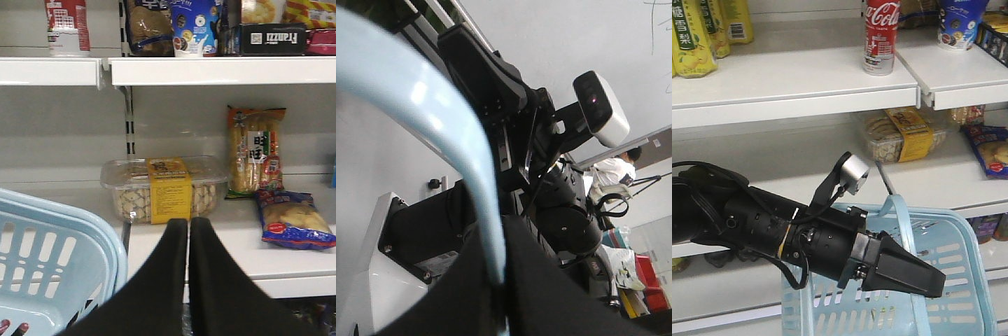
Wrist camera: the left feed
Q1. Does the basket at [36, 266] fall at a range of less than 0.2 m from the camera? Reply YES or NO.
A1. NO

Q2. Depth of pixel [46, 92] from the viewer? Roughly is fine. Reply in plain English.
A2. It's 0.75 m away.

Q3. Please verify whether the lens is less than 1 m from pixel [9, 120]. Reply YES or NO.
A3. YES

